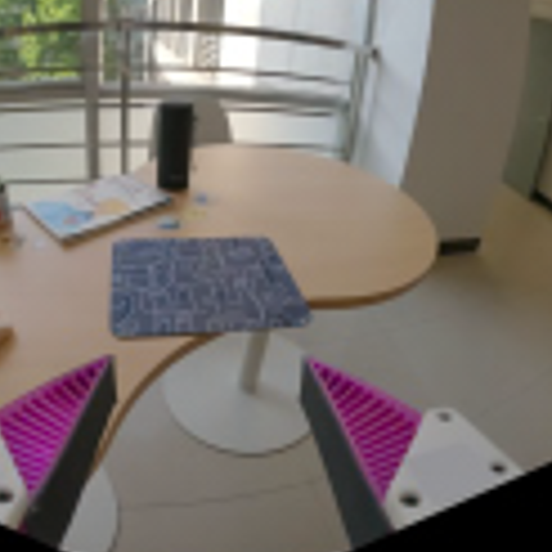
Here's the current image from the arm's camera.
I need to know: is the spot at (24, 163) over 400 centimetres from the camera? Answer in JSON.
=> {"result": false}
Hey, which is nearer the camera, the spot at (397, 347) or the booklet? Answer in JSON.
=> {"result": "booklet"}
